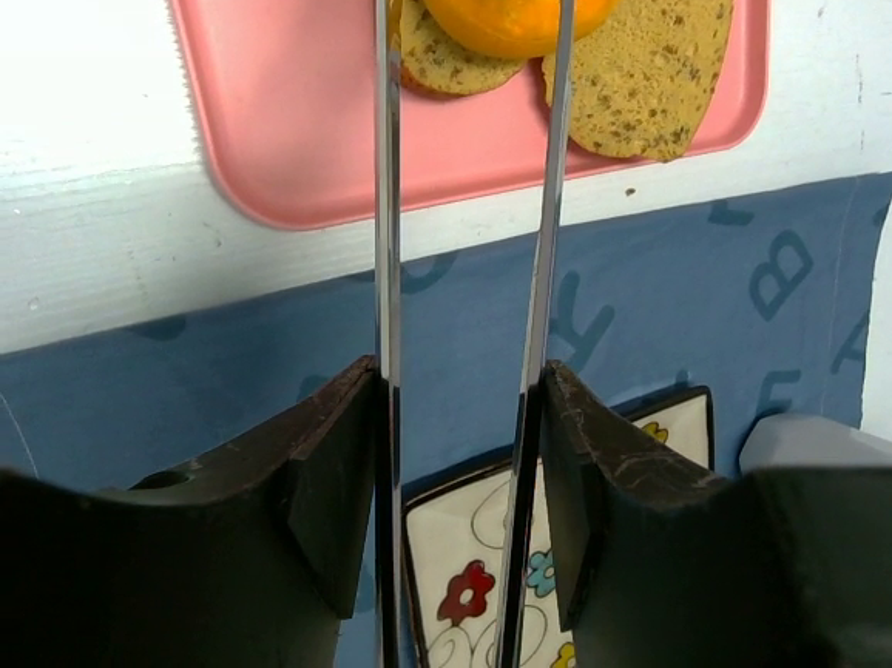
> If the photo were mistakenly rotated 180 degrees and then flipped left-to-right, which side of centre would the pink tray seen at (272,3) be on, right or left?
Left
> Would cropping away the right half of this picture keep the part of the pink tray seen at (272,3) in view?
Yes
